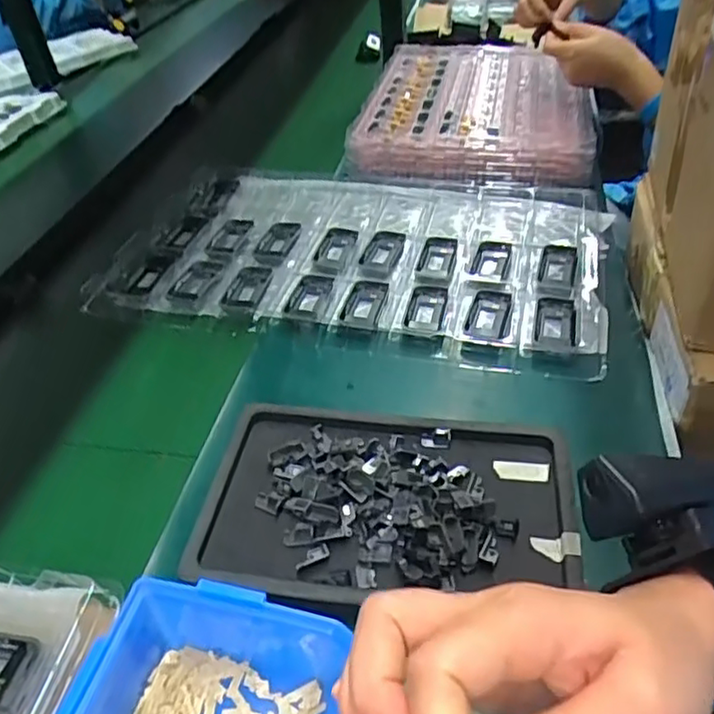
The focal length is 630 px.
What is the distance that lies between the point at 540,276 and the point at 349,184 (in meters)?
0.28

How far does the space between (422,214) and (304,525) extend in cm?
43.2

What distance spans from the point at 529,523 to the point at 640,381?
20.6cm

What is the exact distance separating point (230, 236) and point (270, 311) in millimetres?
149

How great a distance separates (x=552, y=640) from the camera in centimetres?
19.1

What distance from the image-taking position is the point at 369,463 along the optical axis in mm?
449

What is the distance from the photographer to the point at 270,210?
29.69 inches

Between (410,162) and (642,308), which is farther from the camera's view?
(410,162)

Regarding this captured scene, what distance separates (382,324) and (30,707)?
1.314 ft

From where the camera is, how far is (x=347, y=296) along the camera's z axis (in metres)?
0.63

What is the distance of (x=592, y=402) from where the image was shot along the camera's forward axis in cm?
53.4

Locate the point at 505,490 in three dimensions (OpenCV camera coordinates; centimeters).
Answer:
(10.4, 9.4, 44.2)

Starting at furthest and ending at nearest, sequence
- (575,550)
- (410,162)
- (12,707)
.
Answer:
(410,162)
(575,550)
(12,707)

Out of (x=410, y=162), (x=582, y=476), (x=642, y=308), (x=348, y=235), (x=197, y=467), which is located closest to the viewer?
(x=582, y=476)

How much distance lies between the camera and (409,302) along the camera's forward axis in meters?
0.61

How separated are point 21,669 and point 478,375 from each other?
38.8cm

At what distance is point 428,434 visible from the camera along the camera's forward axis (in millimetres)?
482

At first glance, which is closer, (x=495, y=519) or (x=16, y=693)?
(x=16, y=693)

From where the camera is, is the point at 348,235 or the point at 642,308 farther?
the point at 348,235

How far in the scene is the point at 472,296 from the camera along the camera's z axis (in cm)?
63.0

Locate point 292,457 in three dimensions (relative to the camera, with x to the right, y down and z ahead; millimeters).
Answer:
(-47, 73, 464)

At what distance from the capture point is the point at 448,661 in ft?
0.61

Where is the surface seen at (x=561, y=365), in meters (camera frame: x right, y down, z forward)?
(0.176, 0.007, 0.545)
